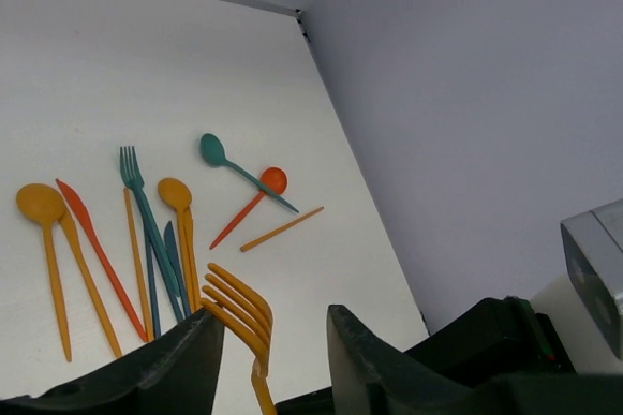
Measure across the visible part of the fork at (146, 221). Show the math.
Actual size: about 17.2 cm
Opposite edges: (123, 147), (168, 289)
Size in the image = sqrt((168 - 123)^2 + (289 - 147)^2) = 149 px
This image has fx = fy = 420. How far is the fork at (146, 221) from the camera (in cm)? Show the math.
Distance from the camera = focal length * actual size / size in the image = 420 * 17.2 / 149 = 48.5 cm
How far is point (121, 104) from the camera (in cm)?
49.4
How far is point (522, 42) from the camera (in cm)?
60.2
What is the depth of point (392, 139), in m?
0.774
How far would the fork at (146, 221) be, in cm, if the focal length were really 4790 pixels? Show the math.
Distance from the camera = focal length * actual size / size in the image = 4790 * 17.2 / 149 = 552.9 cm
